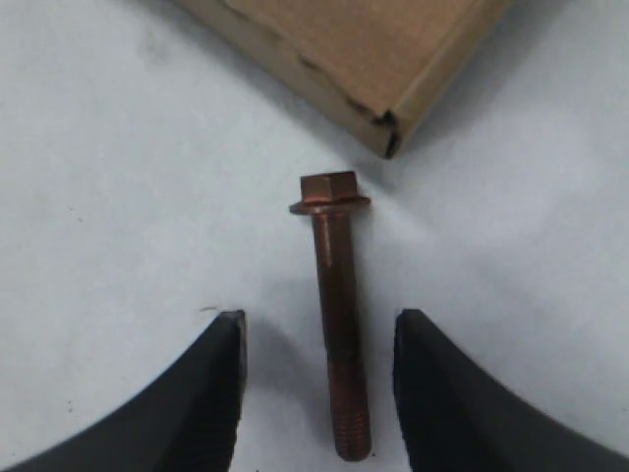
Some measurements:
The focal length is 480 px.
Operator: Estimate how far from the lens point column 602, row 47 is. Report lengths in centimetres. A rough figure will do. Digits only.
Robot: 12
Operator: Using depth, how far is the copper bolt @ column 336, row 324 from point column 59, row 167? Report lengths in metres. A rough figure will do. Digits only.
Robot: 0.09
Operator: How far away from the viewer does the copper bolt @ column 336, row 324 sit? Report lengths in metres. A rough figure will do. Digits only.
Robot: 0.12
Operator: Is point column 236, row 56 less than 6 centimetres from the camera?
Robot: No
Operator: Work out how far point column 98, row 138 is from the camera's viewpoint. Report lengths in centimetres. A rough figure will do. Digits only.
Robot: 13
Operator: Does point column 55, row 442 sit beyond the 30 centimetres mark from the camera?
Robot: No
